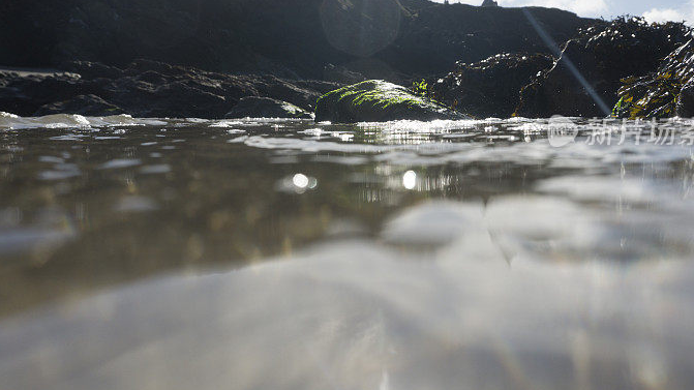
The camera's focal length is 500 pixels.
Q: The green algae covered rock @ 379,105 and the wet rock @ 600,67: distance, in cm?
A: 171 centimetres
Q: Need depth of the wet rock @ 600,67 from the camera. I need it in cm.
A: 353 centimetres
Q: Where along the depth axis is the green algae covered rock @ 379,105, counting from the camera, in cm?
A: 292 centimetres
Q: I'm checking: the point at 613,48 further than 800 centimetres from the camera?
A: Nope
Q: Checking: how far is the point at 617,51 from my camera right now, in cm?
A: 357 centimetres
